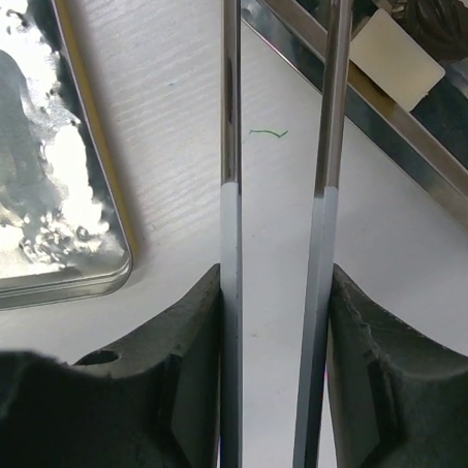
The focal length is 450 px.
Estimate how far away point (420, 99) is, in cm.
17.7
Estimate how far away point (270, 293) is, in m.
0.227
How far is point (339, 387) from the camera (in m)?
0.110
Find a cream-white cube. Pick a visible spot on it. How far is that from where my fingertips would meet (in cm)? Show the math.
Where the fingertips would meet: pixel (276, 272), depth ≈ 15.0 cm
Cream-white cube: pixel (387, 55), depth ≈ 17.2 cm
Ahead = object depth - fingertip depth = 17.2 - 15.0 = 2.2 cm
Right of the fingertips ≈ 4.3 cm
Down from the fingertips ≈ -8.1 cm
Total distance = √(ahead² + right² + down²) = √(2.2² + 4.3² + (-8.1)²) = 9.4 cm
